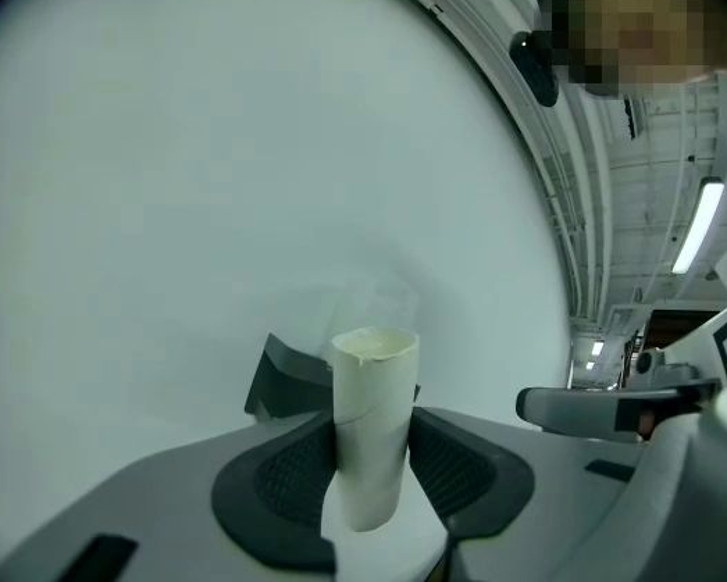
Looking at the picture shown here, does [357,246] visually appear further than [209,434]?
Yes

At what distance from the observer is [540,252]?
100.4 cm

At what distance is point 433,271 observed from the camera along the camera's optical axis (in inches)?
15.09

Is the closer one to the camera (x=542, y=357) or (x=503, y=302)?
(x=503, y=302)

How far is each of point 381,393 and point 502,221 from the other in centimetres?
78.5

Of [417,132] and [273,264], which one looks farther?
[417,132]

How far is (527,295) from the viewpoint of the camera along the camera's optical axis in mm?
779

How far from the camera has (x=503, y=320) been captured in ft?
1.958

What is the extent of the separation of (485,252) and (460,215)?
0.144 metres

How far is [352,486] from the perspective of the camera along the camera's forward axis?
3.02 inches

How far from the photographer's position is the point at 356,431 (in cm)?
7.4

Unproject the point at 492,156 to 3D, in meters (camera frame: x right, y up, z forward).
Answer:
(0.482, 0.524, 0.659)

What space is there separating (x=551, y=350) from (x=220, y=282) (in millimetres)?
1968

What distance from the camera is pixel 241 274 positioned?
0.674 ft

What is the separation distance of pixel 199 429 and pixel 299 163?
1.096ft

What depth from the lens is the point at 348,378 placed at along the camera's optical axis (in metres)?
0.074

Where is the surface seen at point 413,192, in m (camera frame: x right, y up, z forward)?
(0.090, 0.182, 0.366)
